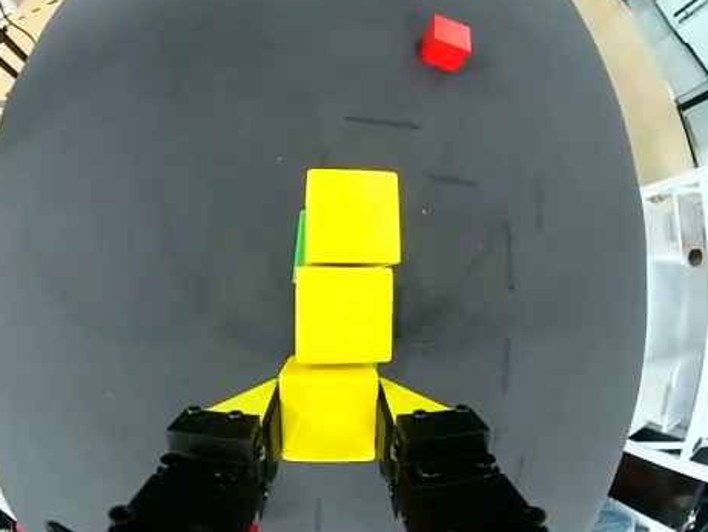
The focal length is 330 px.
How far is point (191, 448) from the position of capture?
6.2 cm

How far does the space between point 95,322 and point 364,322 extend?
182mm

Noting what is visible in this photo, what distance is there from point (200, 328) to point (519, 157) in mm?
250

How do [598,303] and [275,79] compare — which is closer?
[275,79]

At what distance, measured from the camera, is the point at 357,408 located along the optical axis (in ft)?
0.302

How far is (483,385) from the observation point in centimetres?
19.7

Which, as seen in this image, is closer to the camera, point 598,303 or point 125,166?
point 125,166

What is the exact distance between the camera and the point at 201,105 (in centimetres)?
18.1

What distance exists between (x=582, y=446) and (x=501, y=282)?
7.59 inches

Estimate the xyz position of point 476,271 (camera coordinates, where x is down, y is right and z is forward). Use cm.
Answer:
(0.3, 8.0, 20.1)

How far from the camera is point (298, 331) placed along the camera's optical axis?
97 mm

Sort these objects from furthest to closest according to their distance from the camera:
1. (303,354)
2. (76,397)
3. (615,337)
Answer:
(615,337) → (76,397) → (303,354)

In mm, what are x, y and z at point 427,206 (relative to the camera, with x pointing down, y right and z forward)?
(-37, 47, 199)

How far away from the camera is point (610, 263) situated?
22.5cm

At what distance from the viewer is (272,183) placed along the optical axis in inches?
7.29

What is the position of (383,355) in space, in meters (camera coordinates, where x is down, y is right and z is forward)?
(0.028, 0.009, 0.098)

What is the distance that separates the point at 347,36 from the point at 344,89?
0.180 ft

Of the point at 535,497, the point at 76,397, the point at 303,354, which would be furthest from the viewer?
the point at 535,497

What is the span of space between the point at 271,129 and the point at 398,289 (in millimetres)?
127

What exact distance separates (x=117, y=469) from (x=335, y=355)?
0.687ft

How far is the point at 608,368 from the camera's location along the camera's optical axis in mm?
218

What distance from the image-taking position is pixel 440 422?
0.073 m

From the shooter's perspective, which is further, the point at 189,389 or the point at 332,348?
the point at 189,389
